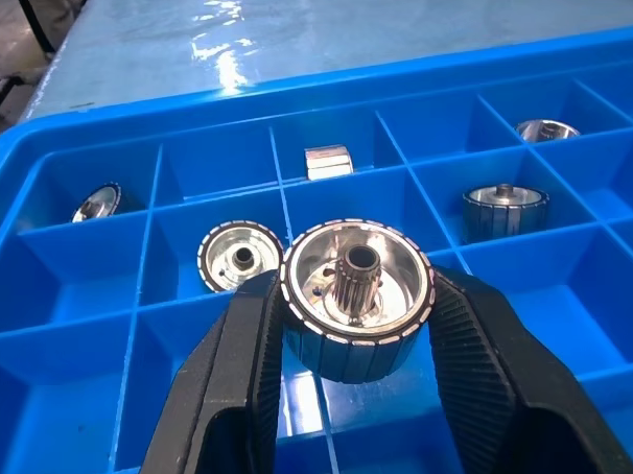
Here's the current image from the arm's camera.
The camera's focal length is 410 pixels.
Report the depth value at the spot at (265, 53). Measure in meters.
about 0.375 m

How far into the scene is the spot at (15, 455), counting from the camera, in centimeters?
about 13.5 cm

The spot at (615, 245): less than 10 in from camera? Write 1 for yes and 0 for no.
1

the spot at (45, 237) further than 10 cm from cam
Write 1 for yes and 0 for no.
1

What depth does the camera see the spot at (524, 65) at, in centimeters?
about 19.3 cm

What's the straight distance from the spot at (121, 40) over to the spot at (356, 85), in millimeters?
about 352 mm

